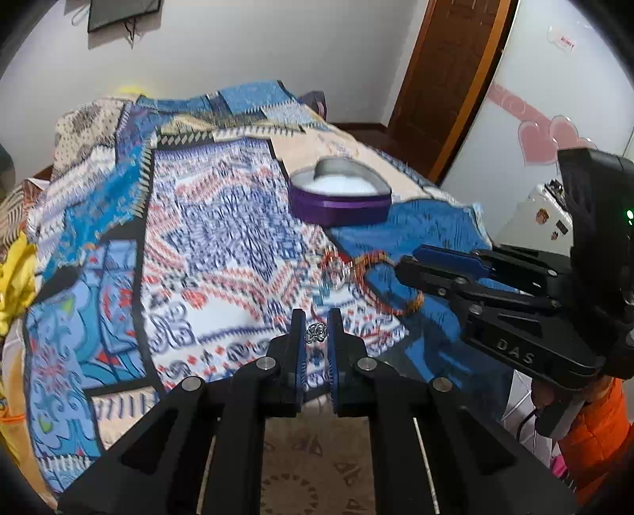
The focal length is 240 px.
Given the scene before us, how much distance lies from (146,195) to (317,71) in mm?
1620

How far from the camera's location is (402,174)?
0.33 metres

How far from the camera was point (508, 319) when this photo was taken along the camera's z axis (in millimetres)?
80

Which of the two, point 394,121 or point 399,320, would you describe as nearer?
point 399,320

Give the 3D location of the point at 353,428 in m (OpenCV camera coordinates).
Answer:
(0.019, 0.091, 0.104)

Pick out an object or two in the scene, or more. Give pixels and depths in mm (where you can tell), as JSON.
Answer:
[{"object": "small silver ornate ring", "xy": [316, 332]}, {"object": "purple heart-shaped tin", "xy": [341, 196], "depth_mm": 205}, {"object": "white appliance", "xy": [543, 214]}, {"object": "wooden door", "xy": [443, 79], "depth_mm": 1293}]

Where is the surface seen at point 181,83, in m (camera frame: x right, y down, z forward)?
(-0.740, -0.933, 0.920)

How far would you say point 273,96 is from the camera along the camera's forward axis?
63.1cm

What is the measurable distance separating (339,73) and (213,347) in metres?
1.88

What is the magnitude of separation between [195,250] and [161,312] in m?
0.07

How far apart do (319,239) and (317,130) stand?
0.28 meters

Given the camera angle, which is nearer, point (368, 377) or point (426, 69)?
point (368, 377)

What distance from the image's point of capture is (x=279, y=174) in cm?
28.5

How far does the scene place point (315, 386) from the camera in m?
0.12

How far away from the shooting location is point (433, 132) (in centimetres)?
158.3

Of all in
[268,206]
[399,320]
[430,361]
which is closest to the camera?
[430,361]

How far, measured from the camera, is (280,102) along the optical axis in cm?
62.6

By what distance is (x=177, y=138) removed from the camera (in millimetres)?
269
